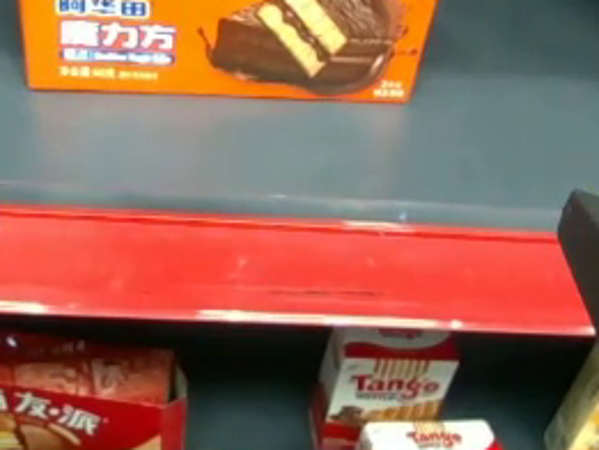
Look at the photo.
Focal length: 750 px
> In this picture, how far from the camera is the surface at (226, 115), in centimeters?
Approx. 32.3 cm
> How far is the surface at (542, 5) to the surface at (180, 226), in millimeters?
Approx. 310 mm
